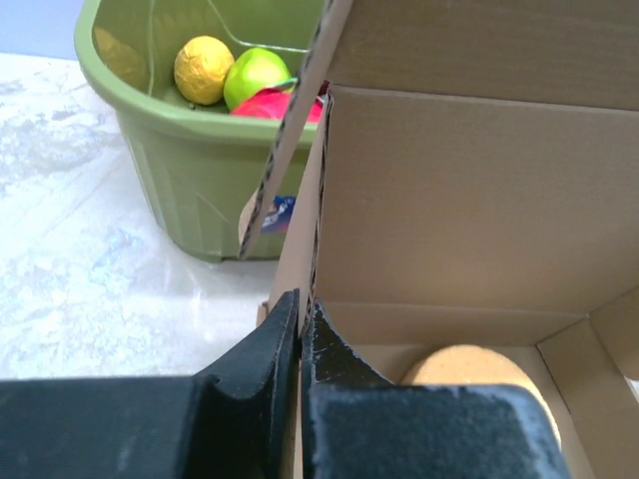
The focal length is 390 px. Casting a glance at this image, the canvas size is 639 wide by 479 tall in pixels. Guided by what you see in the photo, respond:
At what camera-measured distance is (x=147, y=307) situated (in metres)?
0.29

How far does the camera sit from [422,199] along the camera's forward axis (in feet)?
0.52

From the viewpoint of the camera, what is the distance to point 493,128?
0.431ft

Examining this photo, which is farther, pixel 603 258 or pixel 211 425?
pixel 603 258

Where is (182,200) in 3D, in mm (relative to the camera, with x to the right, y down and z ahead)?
(-91, -27, 247)

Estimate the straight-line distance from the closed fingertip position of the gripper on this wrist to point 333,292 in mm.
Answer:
77

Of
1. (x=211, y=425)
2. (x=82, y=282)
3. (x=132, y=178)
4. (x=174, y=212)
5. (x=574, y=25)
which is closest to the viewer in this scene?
(x=211, y=425)

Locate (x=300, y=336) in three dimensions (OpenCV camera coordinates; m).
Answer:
(-0.007, 0.026, 0.110)

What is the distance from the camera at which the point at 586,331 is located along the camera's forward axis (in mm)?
294

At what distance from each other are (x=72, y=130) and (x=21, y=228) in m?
0.12

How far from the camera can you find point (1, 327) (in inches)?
10.48

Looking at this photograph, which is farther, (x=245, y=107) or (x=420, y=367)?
(x=245, y=107)

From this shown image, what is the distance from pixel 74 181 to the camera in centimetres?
34.4

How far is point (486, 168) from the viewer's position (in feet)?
0.48

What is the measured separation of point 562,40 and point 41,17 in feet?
1.64

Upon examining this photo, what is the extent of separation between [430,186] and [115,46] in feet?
0.73

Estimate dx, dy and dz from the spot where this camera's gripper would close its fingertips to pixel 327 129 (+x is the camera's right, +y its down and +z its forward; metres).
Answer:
(0.009, -0.061, -0.024)

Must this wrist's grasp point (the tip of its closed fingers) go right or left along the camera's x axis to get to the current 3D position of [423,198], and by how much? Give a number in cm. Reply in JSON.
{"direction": "right", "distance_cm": 4.8}

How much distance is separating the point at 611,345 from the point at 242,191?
0.919ft

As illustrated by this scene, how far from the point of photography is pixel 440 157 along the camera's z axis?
0.461ft

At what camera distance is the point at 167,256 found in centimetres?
32.2

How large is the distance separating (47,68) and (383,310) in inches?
17.54

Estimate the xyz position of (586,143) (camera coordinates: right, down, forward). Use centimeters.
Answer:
(9.5, -3.6, 14.0)

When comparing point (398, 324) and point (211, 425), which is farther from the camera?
point (398, 324)

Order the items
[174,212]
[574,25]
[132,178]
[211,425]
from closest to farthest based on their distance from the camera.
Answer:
1. [211,425]
2. [574,25]
3. [174,212]
4. [132,178]

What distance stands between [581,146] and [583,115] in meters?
0.02

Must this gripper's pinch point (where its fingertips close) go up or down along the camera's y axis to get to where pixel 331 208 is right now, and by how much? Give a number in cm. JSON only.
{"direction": "up", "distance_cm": 3.9}
